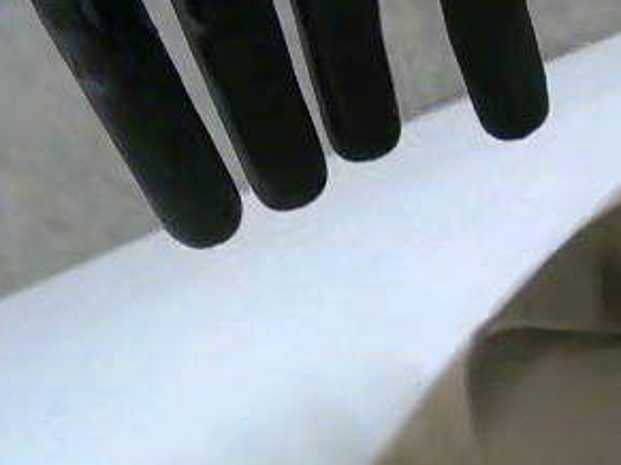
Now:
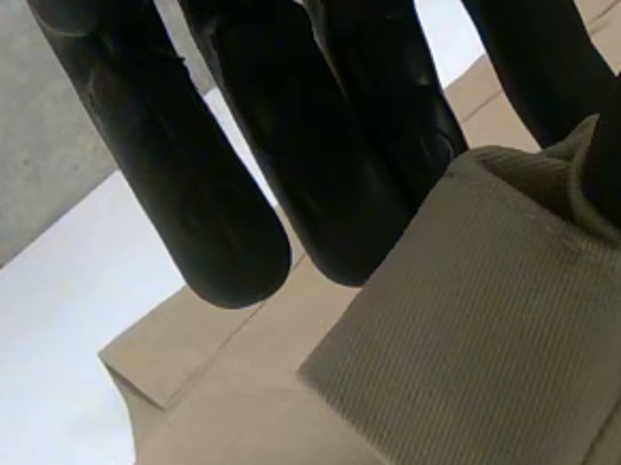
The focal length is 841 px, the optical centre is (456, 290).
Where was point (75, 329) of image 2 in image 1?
[186, 310]
